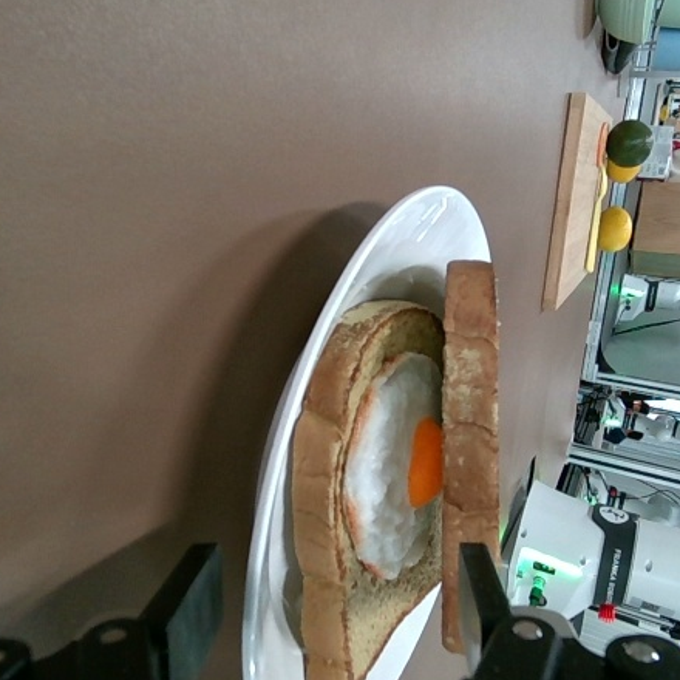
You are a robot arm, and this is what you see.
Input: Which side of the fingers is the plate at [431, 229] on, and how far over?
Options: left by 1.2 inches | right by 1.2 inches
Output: right by 1.2 inches
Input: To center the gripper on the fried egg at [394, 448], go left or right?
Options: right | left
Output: right
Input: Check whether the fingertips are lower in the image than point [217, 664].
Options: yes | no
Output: no
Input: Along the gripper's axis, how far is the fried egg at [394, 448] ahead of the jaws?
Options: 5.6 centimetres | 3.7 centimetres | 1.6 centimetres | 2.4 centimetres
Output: 5.6 centimetres
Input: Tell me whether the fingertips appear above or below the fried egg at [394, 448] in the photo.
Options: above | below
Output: below
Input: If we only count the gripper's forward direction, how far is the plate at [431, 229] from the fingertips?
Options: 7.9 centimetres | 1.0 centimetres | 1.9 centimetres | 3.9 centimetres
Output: 7.9 centimetres
